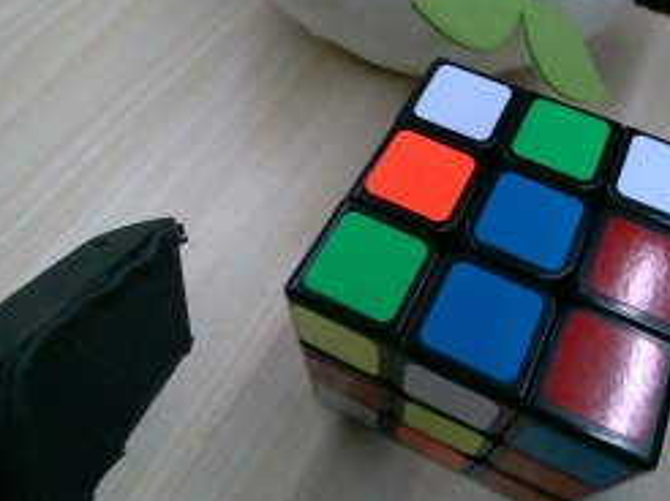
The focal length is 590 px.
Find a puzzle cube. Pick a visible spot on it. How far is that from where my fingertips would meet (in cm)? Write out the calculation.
Where the fingertips would meet: pixel (469, 249), depth ≈ 11.4 cm
Puzzle cube: pixel (494, 287), depth ≈ 8.9 cm
Forward = object depth − fingertip depth = 8.9 − 11.4 = -2.5 cm
Right of the fingertips ≈ 0.2 cm
Down from the fingertips ≈ 0.4 cm
Distance = √(forward² + right² + down²) = √((-2.5)² + 0.2² + 0.4²) = 2.5 cm
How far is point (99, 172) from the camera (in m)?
0.162
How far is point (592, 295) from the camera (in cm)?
9.0
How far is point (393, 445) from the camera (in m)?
0.130
